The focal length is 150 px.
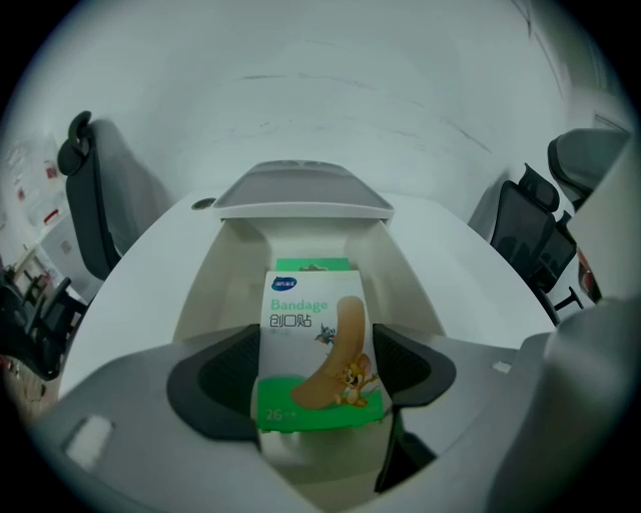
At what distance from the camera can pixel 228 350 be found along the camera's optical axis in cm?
5.2

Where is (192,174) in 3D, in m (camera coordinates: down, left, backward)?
(-0.248, 0.399, -0.354)

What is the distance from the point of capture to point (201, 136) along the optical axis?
11.48 inches

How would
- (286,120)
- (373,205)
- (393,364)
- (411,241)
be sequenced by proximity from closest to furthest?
(393,364), (373,205), (411,241), (286,120)

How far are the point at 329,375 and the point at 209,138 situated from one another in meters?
0.554

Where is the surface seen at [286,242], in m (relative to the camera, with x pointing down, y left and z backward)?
(-0.015, 0.044, -0.194)

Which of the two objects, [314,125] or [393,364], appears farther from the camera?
[314,125]

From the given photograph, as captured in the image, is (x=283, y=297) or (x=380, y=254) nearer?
(x=283, y=297)

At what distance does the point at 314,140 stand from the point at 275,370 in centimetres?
48.5

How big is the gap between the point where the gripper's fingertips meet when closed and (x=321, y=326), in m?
0.027

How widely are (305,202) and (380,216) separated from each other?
0.080m

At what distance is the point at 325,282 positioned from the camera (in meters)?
0.100

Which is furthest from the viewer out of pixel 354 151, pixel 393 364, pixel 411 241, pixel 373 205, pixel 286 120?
pixel 354 151

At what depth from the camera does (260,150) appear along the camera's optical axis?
0.360 metres

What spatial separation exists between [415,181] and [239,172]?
602mm

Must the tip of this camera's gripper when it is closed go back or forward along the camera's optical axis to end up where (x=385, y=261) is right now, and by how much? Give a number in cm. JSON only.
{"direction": "forward", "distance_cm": 3.5}

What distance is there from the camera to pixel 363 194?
0.180 meters

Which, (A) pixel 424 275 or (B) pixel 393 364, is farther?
(A) pixel 424 275

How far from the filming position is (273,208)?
13.3cm

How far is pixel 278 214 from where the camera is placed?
0.137 m

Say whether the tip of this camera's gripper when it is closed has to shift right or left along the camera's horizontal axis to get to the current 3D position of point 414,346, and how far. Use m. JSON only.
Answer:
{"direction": "right", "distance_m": 0.034}

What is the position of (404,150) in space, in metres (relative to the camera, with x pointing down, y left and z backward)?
(-0.341, -0.273, -0.402)

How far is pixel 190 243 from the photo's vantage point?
8.28 inches

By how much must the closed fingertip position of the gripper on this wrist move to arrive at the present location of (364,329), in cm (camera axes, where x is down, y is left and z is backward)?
(-0.6, -1.9, 2.3)

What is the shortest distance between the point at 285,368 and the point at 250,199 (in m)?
0.144

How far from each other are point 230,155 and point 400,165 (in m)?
0.535

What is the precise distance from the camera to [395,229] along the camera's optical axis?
0.979 ft
